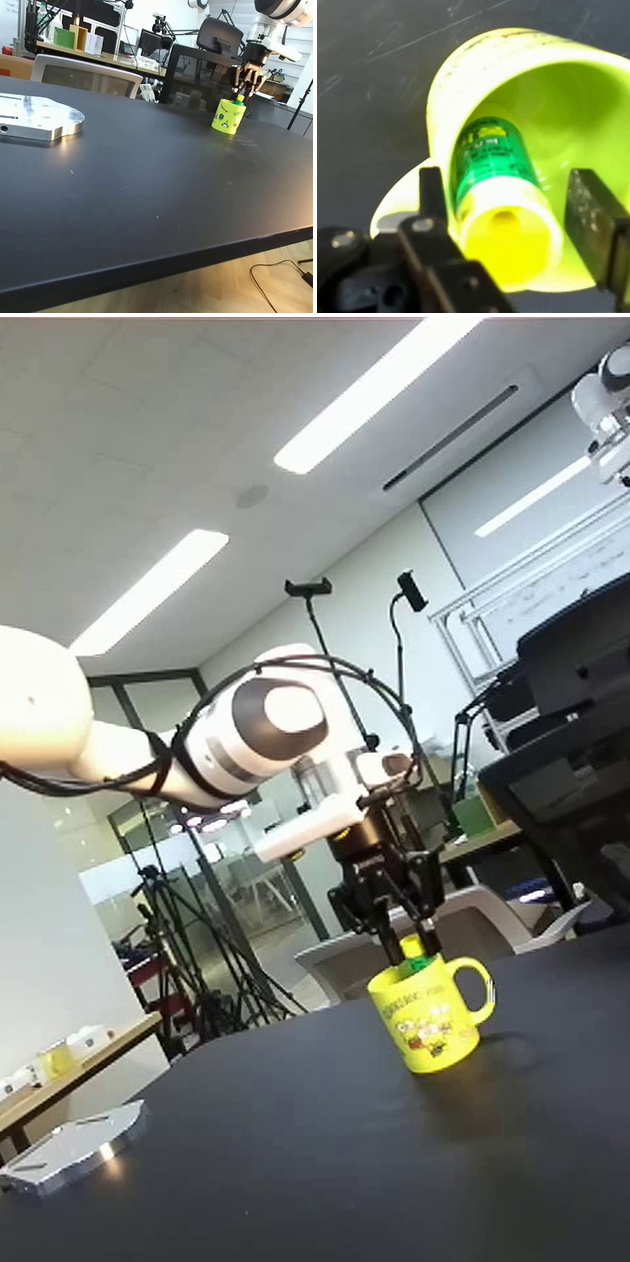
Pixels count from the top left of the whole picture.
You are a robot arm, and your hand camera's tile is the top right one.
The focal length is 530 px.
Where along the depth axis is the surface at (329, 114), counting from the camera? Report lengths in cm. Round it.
26 cm
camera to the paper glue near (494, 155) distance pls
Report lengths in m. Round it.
0.18 m
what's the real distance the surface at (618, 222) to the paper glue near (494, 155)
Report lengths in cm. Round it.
5 cm
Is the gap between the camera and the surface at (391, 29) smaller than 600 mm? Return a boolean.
True
